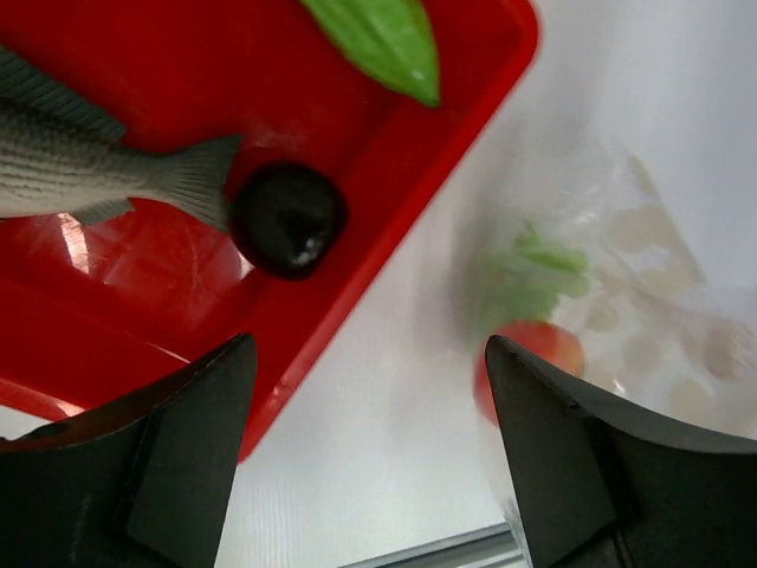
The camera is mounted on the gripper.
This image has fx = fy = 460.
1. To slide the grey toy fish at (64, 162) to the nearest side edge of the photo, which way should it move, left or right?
left
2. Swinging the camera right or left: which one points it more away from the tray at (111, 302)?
right
